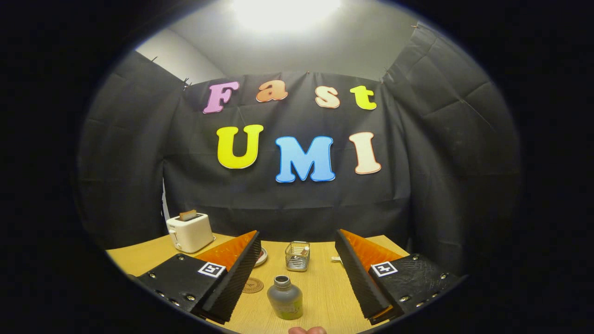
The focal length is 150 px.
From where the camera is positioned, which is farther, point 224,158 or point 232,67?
point 232,67

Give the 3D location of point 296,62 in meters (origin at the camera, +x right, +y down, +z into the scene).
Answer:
(-0.053, -1.617, 1.447)

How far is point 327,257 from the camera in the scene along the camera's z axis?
0.494 m

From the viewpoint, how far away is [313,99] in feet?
2.938

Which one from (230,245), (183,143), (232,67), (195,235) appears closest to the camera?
(230,245)

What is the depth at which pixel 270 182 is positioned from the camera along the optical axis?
2.695 feet

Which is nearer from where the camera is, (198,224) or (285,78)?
(198,224)

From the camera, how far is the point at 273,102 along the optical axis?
89.0cm

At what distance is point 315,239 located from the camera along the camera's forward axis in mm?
781

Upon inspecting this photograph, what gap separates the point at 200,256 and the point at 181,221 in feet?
1.959

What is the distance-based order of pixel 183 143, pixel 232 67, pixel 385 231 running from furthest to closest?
pixel 232 67 → pixel 183 143 → pixel 385 231

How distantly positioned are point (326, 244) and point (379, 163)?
59.7 cm

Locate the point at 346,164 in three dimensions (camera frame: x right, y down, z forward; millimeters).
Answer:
(262, -56, 831)

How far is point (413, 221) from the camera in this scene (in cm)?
66.5

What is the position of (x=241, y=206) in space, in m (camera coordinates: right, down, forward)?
(-0.336, 0.218, 0.798)

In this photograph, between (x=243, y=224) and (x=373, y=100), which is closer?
(x=243, y=224)

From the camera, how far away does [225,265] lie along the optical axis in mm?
74

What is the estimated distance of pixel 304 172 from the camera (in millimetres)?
828

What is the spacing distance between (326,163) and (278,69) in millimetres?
1610

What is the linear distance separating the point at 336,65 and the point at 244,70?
124.1 centimetres

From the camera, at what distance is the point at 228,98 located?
89.7cm

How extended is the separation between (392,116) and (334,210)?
2.691ft

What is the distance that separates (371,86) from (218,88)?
1.228m
